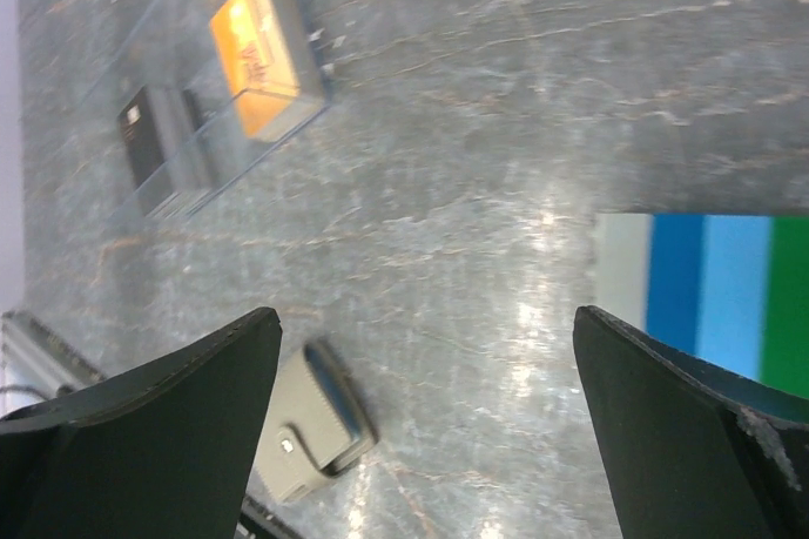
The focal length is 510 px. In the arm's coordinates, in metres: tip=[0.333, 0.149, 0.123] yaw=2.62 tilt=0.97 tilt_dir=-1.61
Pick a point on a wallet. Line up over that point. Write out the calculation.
Wallet: at (317, 436)
Where the gripper would land: (561, 281)
Error right in the picture ≈ -0.156 m
Error up in the picture ≈ -0.109 m
Picture right, in the arm's axes = (cos(yaw), sin(yaw)) = (cos(2.62), sin(2.62)) = (-0.867, 0.498)
Picture up, in the arm's axes = (-sin(yaw), cos(yaw)) = (-0.498, -0.867)
Move = error right × picture right + error up × picture up = -0.156 × (-0.867, 0.498) + (-0.109) × (-0.498, -0.867) = (0.190, 0.017) m
Goal = tip + move = (0.333, 0.149) + (0.190, 0.017) = (0.523, 0.166) m
Length of the move = √(0.190² + 0.017²) = 0.191 m
Lined up before moving (within 0.02 m)? 0.191 ≥ 0.02, so no
